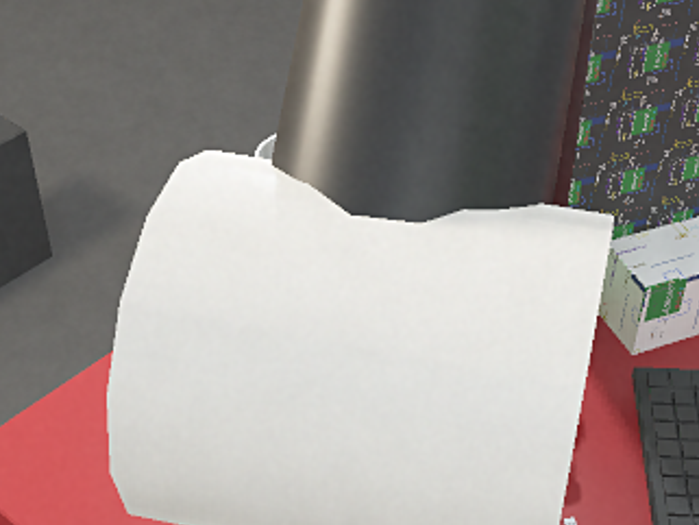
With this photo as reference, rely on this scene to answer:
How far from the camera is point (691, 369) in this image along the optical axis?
106.0 centimetres

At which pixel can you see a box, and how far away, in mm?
(689, 277), 1056 mm

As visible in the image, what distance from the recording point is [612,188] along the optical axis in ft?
3.507

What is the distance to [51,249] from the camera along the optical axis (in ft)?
8.225

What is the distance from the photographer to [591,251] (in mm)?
244
